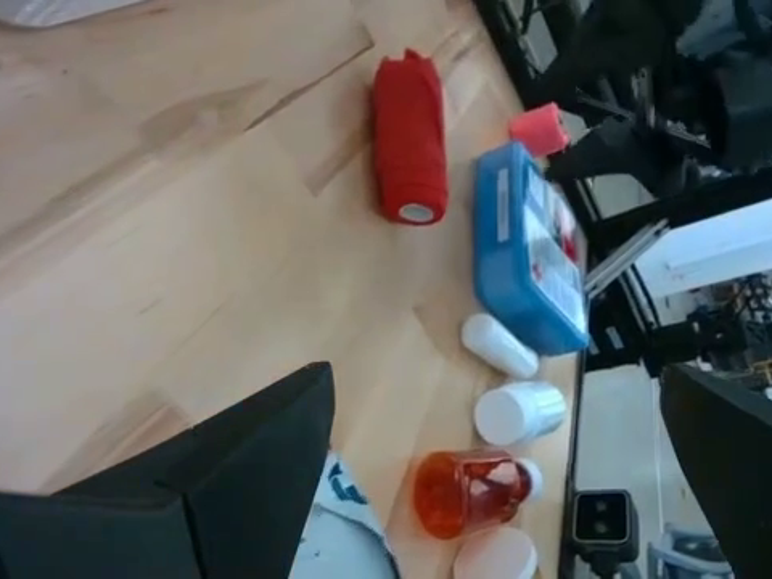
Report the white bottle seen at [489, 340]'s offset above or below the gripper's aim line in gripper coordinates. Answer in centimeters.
10.0 down
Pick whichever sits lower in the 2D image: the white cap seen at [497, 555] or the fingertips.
the white cap seen at [497, 555]
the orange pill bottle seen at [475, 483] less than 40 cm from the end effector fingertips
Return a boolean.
true
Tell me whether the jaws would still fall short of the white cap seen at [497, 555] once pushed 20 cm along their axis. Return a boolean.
false
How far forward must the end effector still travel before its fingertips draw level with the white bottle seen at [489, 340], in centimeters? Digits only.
24.2
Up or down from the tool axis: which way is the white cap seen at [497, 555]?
down
